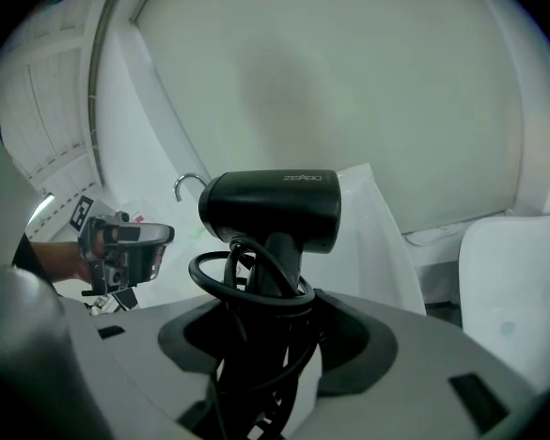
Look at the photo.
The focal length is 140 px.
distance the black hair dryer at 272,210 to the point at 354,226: 22.0 cm.
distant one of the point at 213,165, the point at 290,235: The point at 213,165.
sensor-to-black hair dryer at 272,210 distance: 10.4 cm.
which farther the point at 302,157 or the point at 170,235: The point at 302,157.
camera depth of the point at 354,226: 25.5 cm.
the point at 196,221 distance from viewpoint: 77.3 cm.
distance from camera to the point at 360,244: 21.3 cm.
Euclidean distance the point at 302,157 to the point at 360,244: 40.5 cm.
